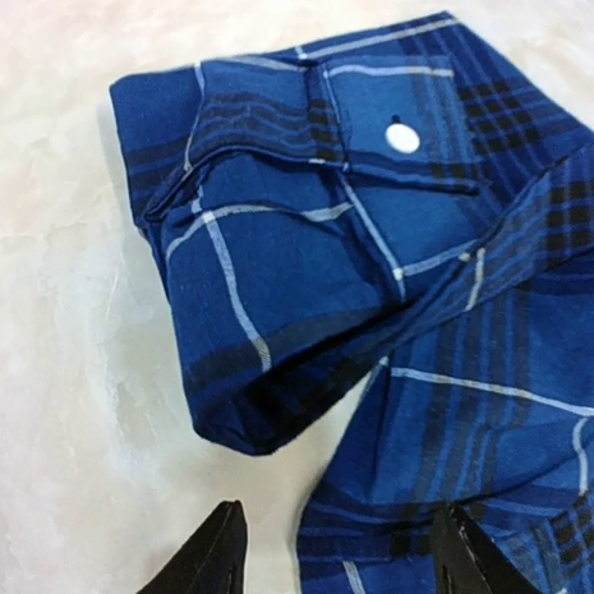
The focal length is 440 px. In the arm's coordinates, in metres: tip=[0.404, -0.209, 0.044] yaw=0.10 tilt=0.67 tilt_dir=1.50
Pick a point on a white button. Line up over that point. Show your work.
White button: pixel (401, 137)
Where the gripper would land: (323, 493)
Gap right in the image ≈ 0.025 m
Gap up in the image ≈ 0.119 m
Image right, in the arm's axes = (cos(yaw), sin(yaw)) = (cos(0.10), sin(0.10)) = (0.995, 0.100)
Image up, in the arm's axes = (-sin(yaw), cos(yaw)) = (-0.100, 0.995)
Move = gap right × image right + gap up × image up = 0.025 × (0.995, 0.100) + 0.119 × (-0.100, 0.995) = (0.013, 0.121) m
New position = tip + move = (0.404, -0.209) + (0.013, 0.121) = (0.417, -0.088) m
Distance to move = √(0.013² + 0.121²) = 0.122 m
Lined up to begin with (within 0.02 m)? 0.122 ≥ 0.02, so no
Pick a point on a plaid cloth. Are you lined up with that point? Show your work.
Plaid cloth: pixel (526, 274)
Where the gripper would land: (323, 493)
Gap right in the image ≈ 0.072 m
Gap up in the image ≈ 0.073 m
Image right, in the arm's axes = (cos(yaw), sin(yaw)) = (cos(0.10), sin(0.10)) = (0.995, 0.100)
Image up, in the arm's axes = (-sin(yaw), cos(yaw)) = (-0.100, 0.995)
Move = gap right × image right + gap up × image up = 0.072 × (0.995, 0.100) + 0.073 × (-0.100, 0.995) = (0.064, 0.080) m
New position = tip + move = (0.404, -0.209) + (0.064, 0.080) = (0.468, -0.129) m
Distance to move = √(0.064² + 0.080²) = 0.102 m
Lined up (within 0.02 m)? 0.102 ≥ 0.02, so no
